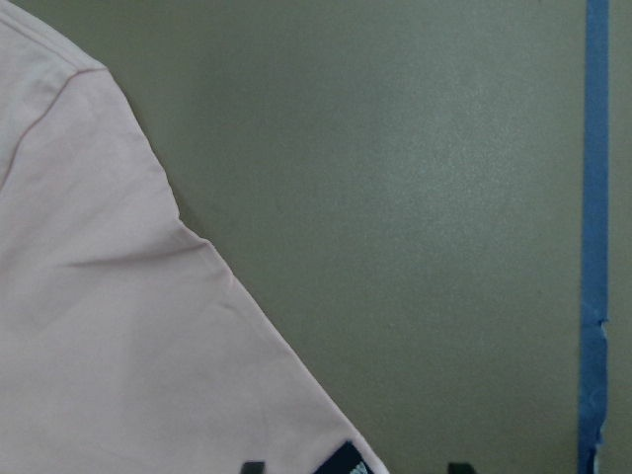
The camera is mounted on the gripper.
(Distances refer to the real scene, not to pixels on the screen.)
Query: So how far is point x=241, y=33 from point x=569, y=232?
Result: roughly 17.3 centimeters
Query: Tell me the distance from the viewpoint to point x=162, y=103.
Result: roughly 21.2 centimeters
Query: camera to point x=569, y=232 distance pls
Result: roughly 18.4 centimeters
